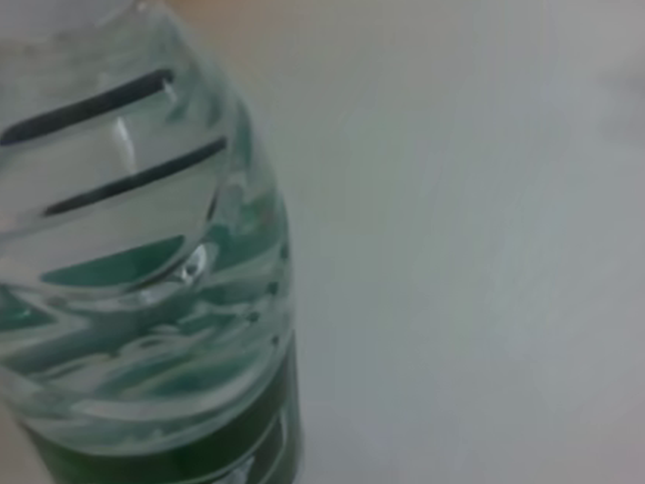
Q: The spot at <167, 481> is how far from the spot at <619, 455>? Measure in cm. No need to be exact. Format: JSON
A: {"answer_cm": 13}
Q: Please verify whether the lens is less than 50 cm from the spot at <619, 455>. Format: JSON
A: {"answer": true}
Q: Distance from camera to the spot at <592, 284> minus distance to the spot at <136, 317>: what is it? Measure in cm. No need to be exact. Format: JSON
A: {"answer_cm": 14}
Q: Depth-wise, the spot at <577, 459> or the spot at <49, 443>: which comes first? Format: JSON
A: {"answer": "spot at <49, 443>"}
